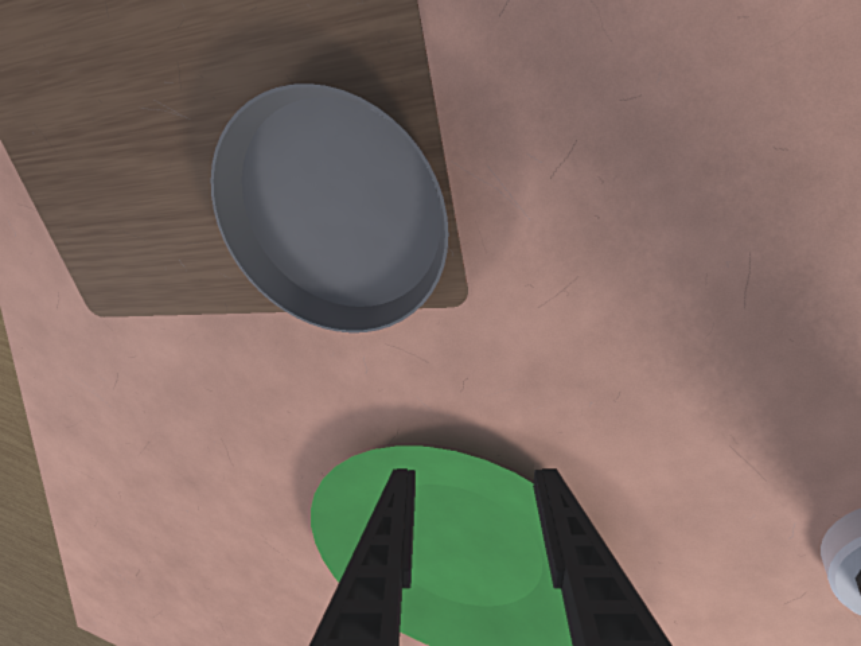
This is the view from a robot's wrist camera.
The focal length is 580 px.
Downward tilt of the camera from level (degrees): 55°
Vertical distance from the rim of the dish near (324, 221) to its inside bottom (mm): 18 millimetres
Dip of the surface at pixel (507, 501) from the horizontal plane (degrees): 18°
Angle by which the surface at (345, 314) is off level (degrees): 66°
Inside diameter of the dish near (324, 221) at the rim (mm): 143 millimetres
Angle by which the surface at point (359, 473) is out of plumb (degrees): 71°
